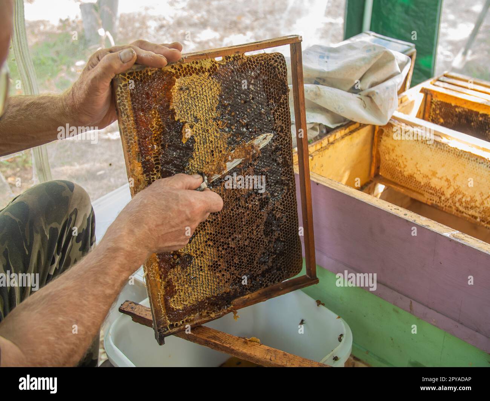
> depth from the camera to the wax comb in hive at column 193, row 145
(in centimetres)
107.4cm
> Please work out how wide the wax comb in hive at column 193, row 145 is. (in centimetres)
26.0cm
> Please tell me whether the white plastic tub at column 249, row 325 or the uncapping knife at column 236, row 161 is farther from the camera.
The white plastic tub
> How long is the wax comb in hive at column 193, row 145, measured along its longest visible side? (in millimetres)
409mm
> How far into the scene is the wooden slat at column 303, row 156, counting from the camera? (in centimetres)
117.0cm
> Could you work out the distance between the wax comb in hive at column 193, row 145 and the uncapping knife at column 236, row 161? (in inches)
2.9in
